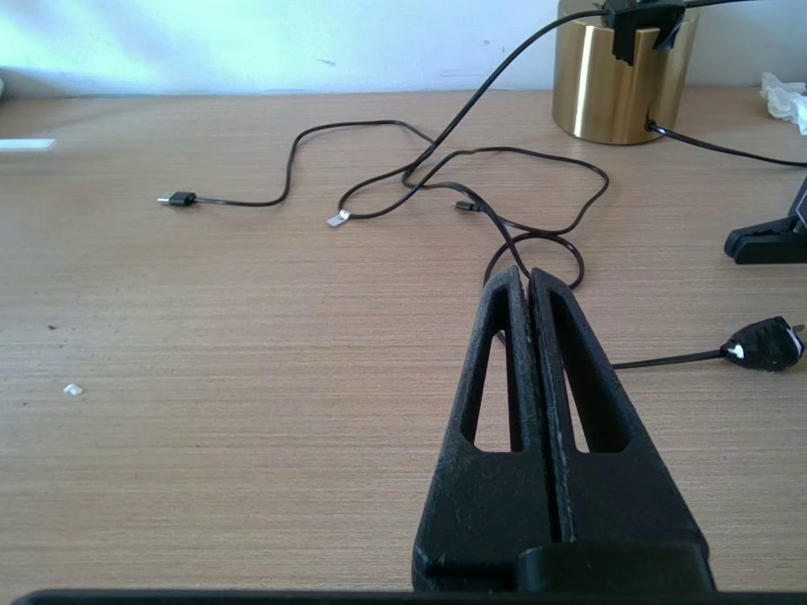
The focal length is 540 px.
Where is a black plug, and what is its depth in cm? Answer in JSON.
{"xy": [763, 347], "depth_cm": 32.2}
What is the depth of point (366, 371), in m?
0.33
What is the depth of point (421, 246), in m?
0.41
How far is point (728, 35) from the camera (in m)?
0.53
